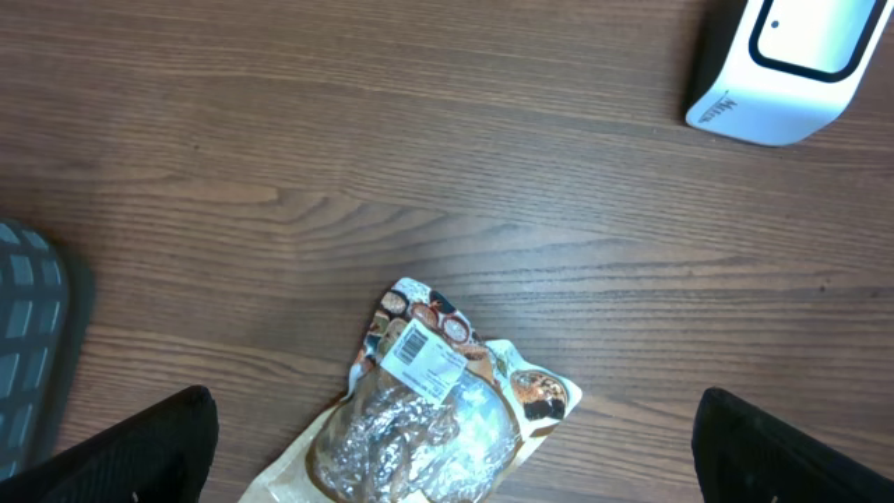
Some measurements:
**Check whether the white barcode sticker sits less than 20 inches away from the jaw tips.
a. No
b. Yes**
b

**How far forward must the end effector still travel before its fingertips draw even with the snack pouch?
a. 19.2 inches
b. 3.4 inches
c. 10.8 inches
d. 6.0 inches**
d

